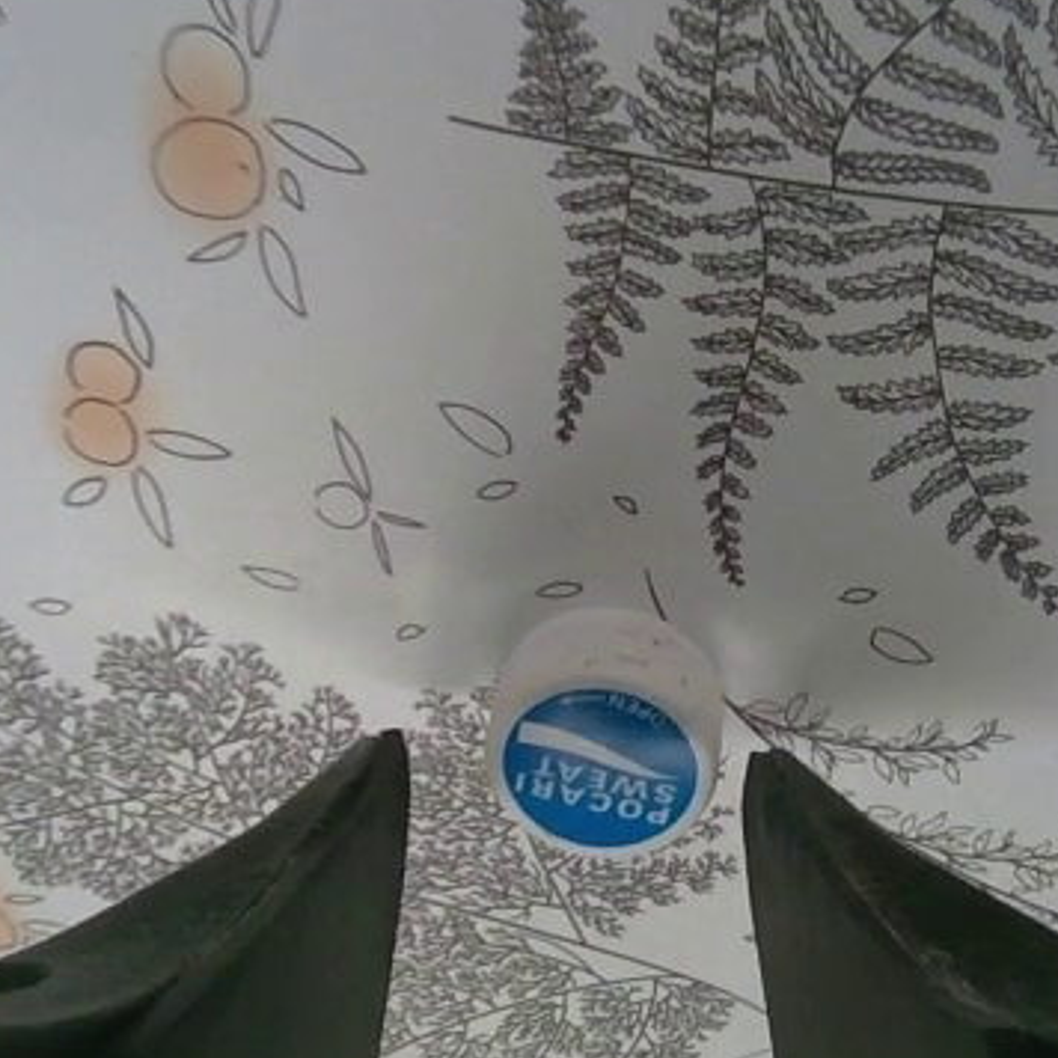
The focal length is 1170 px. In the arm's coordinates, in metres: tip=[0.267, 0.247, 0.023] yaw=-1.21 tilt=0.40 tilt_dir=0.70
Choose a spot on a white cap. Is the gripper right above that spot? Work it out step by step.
White cap: pixel (610, 726)
Going straight down, the gripper lands at: (574, 766)
Offset right in the picture ≈ 0.006 m
Offset up in the picture ≈ 0.013 m
Picture right, in the arm's axes = (cos(yaw), sin(yaw)) = (cos(-1.21), sin(-1.21)) = (0.353, -0.936)
Picture up, in the arm's axes = (-sin(yaw), cos(yaw)) = (0.936, 0.353)
Move = offset right · picture right + offset up · picture up = 0.006 · (0.353, -0.936) + 0.013 · (0.936, 0.353) = (0.014, -0.001) m
New position = tip + move = (0.267, 0.247) + (0.014, -0.001) = (0.281, 0.246) m
Distance to move = √(0.014² + (-0.001)²) = 0.014 m
Lined up (within 0.02 m)? 0.014 < 0.02, so yes
